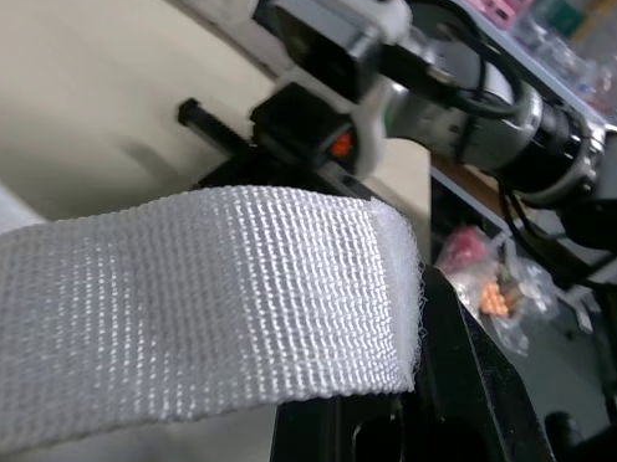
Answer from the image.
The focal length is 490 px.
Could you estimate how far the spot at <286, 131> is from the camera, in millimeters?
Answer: 203
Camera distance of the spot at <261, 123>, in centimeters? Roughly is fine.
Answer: 20
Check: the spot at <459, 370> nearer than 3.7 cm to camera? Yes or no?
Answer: no
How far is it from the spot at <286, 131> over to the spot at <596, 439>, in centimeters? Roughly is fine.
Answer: 52
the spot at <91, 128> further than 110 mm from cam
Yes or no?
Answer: yes
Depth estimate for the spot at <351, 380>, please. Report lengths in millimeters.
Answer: 54
